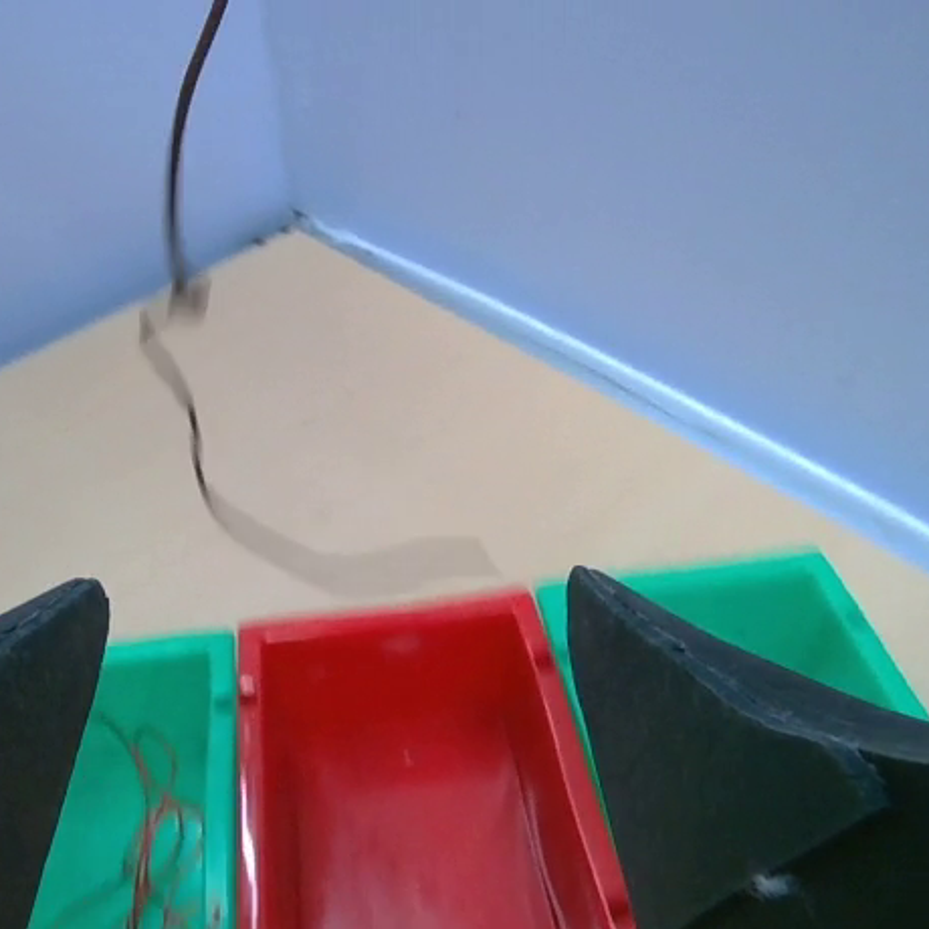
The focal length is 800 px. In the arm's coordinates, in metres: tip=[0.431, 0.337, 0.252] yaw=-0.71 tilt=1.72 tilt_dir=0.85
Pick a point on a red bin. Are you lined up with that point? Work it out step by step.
Red bin: at (408, 810)
Spot straight below the gripper: below the image
Offset right in the image: about 0.011 m
Offset up in the image: about 0.065 m
Image right, in the arm's axes = (cos(yaw), sin(yaw)) = (cos(-0.71), sin(-0.71)) = (0.758, -0.652)
Image up, in the arm's axes = (-sin(yaw), cos(yaw)) = (0.652, 0.758)
Move = offset right * image right + offset up * image up = 0.011 * (0.758, -0.652) + 0.065 * (0.652, 0.758) = (0.051, 0.042) m
Target = tip + move = (0.431, 0.337) + (0.051, 0.042) = (0.482, 0.379) m
Length of the move = sqrt(0.051^2 + 0.042^2) = 0.066 m
Lined up (within 0.02 m)? 0.066 >= 0.02, so no
